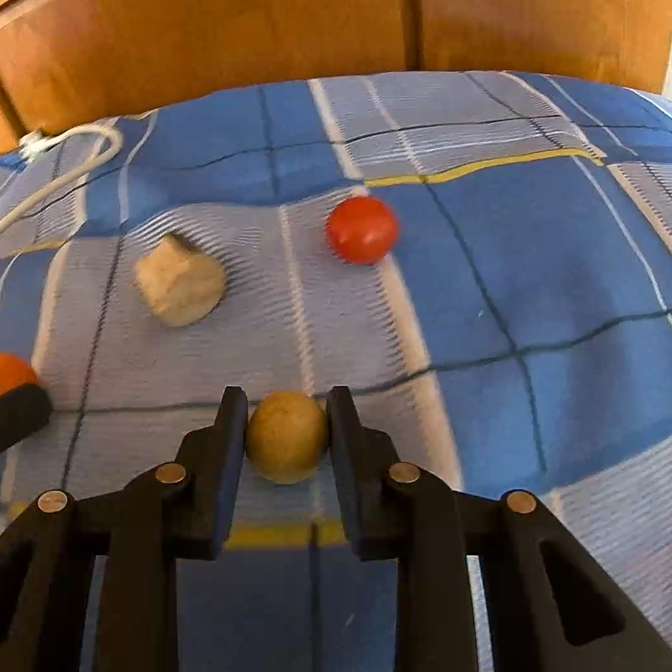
Operator: Rotating the picture 90 degrees counterclockwise, which would sit farther right, the small yellow-brown round fruit at 286,445 or the beige chunk?
Robot: the small yellow-brown round fruit
Operator: Counting pixel columns from the left edge, does the beige chunk come before the middle column?
Robot: yes
Operator: If the beige chunk is pushed straight away from the red tomato at 362,231, which way does the beige chunk slide in the image, right or left?
Robot: left
Operator: If the camera's view of one object were obstructed by the other after lining them up, which would be doing the obstructing, the red tomato at 362,231 or the small yellow-brown round fruit at 286,445?
Robot: the small yellow-brown round fruit
